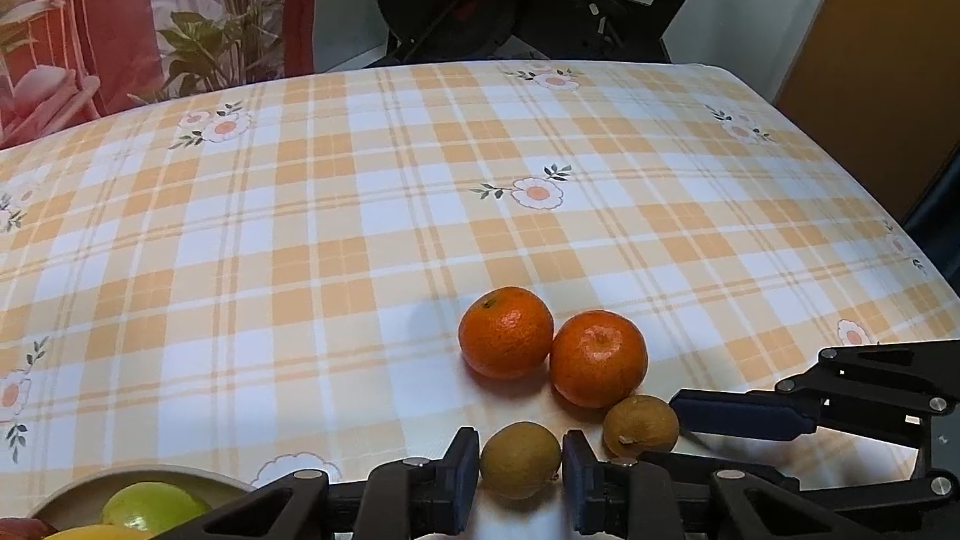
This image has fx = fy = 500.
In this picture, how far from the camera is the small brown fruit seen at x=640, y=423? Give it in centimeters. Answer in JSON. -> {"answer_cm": 17.6}
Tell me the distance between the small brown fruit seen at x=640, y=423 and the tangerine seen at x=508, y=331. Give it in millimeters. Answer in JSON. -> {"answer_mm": 60}
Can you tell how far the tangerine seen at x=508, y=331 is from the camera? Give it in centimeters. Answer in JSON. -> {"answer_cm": 18.3}
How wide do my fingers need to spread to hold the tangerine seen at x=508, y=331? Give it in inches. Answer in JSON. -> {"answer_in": 1.5}
